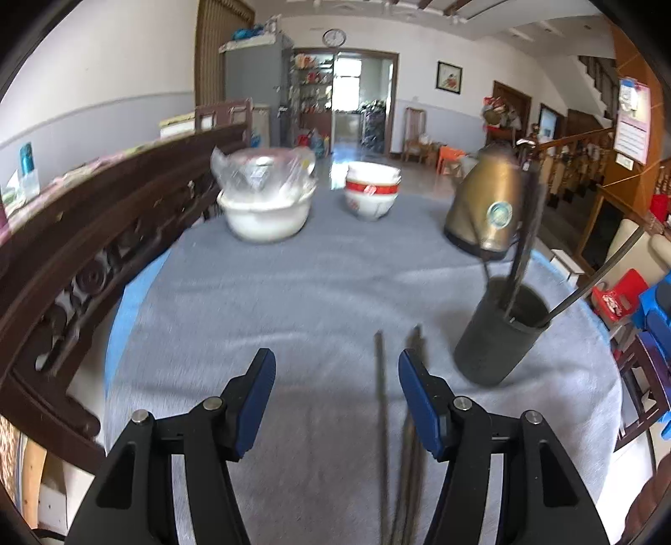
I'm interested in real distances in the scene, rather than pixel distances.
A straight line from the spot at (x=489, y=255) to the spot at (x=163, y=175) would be 67.3 centimetres long.
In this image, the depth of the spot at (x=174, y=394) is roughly 21.5 centimetres.
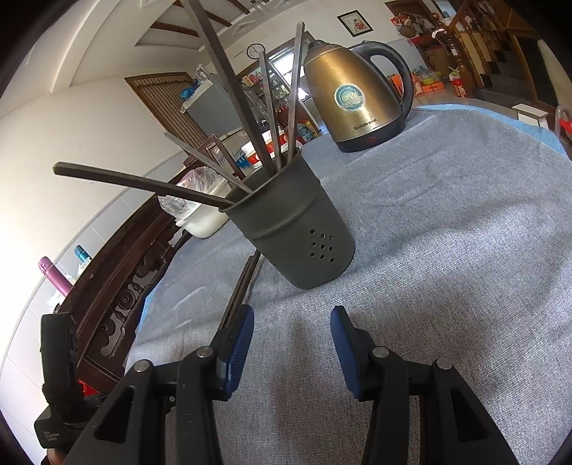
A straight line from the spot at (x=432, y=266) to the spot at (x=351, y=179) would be 20.5 centimetres long.
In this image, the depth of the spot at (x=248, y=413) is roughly 13.4 centimetres.
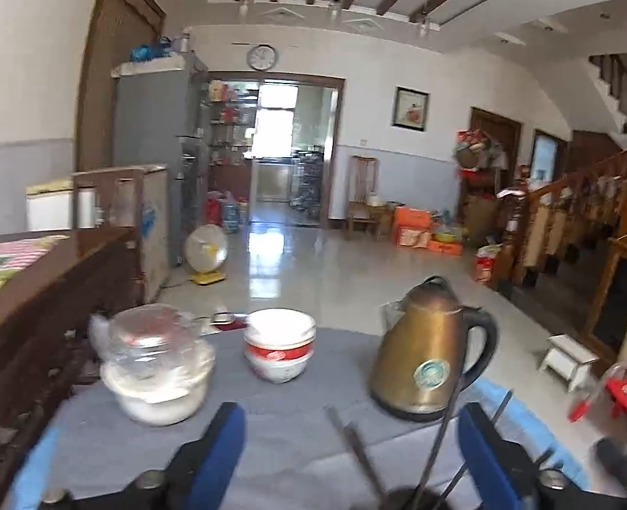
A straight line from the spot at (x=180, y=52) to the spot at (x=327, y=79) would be 226.1 centimetres long.
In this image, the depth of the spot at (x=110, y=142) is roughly 253.5 centimetres.
